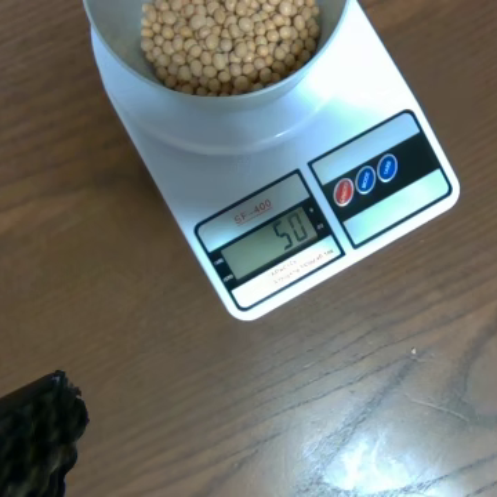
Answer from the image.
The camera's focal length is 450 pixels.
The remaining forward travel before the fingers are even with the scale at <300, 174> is 7 inches.
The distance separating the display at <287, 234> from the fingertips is 6 inches.
